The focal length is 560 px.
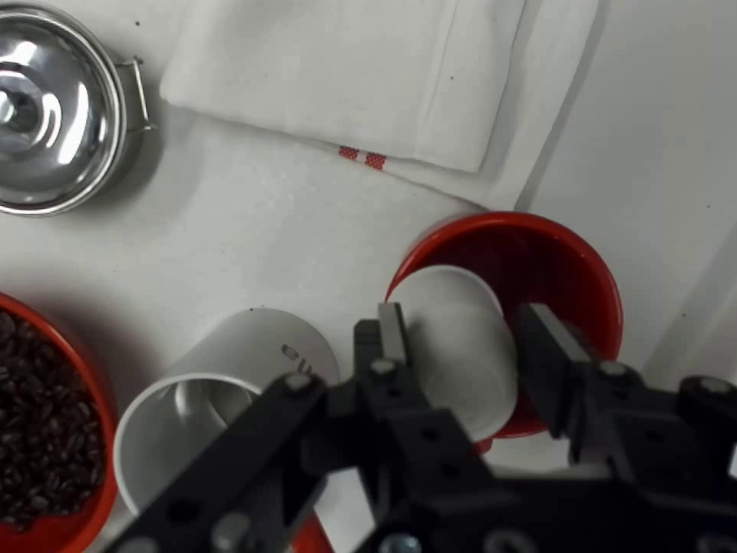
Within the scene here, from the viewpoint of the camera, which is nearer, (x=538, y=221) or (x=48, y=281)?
(x=538, y=221)

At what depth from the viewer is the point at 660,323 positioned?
29.8 cm

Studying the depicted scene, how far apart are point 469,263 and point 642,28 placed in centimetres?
13.8

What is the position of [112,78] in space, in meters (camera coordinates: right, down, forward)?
(-0.119, -0.092, 0.260)

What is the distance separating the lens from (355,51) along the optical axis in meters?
0.254

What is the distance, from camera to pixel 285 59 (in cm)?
25.1

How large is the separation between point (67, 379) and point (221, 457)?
0.245 meters

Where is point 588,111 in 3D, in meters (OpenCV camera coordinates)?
(0.108, -0.081, 0.279)

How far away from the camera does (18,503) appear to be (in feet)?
1.027

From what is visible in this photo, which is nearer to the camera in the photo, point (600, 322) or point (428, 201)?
point (600, 322)

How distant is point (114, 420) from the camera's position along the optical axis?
0.276 m

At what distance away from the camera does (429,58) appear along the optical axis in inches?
10.01

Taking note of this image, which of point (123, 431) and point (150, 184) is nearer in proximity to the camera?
point (123, 431)

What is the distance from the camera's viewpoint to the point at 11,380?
1.025 feet

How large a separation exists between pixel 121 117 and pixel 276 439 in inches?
8.45

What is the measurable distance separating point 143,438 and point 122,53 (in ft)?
0.641

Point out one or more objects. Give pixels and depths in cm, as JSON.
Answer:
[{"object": "shaker", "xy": [466, 345], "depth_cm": 14.6}, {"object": "red mug", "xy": [540, 260], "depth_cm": 26.7}]

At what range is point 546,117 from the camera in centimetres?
27.4
